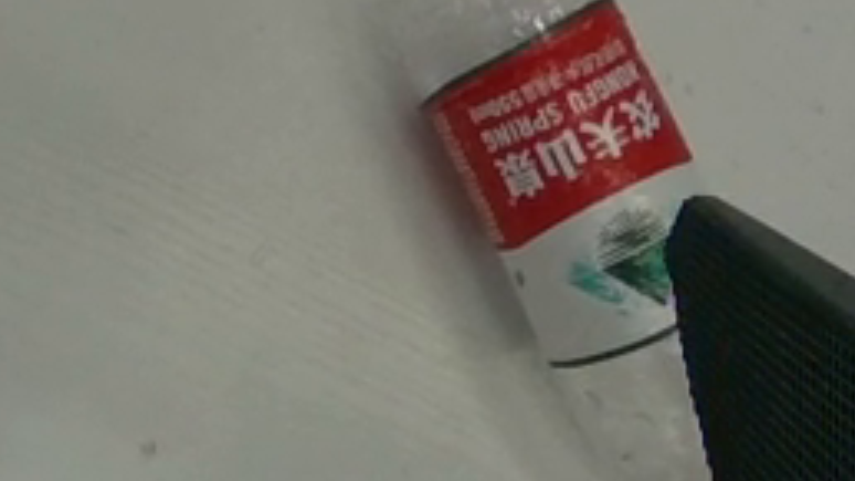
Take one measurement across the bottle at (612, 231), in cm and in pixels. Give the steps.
True size ≈ 5.6 cm
Edges: (512, 280), (697, 190)
Apparent size = √((697 - 512)² + (280 - 190)²) = 206 px
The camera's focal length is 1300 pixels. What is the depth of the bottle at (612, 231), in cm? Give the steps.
Depth = focal length × true size / apparent size = 1300 × 5.6 / 206 = 35.3 cm
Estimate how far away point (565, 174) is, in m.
0.34
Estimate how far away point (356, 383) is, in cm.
37.3
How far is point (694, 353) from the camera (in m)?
0.14
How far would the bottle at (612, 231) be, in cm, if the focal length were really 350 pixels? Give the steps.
Depth = focal length × true size / apparent size = 350 × 5.6 / 206 = 9.5 cm
